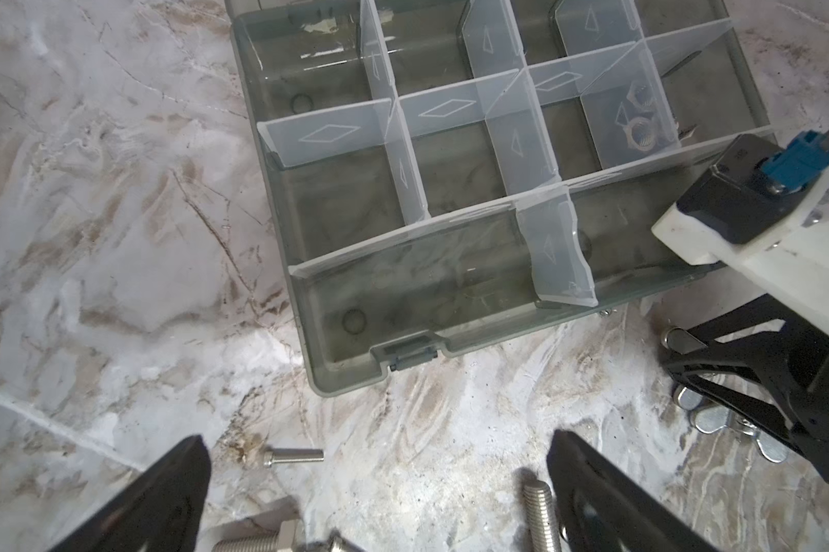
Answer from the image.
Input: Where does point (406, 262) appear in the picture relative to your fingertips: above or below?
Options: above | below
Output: above
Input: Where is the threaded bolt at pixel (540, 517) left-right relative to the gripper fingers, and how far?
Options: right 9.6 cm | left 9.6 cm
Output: right 9.6 cm
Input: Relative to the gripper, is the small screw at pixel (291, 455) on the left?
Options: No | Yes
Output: Yes
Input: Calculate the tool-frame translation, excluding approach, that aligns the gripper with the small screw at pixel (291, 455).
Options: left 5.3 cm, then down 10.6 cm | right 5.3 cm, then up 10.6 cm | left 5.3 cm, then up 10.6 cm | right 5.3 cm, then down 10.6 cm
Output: left 5.3 cm, then down 10.6 cm
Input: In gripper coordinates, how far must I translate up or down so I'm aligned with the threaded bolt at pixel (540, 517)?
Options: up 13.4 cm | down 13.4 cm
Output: down 13.4 cm
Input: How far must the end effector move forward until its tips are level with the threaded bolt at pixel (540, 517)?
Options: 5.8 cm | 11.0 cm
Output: 5.8 cm
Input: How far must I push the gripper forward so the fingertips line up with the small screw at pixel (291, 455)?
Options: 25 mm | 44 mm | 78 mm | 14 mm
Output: 78 mm
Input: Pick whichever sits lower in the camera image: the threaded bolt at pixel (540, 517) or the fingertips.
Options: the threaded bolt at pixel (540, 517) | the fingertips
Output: the threaded bolt at pixel (540, 517)
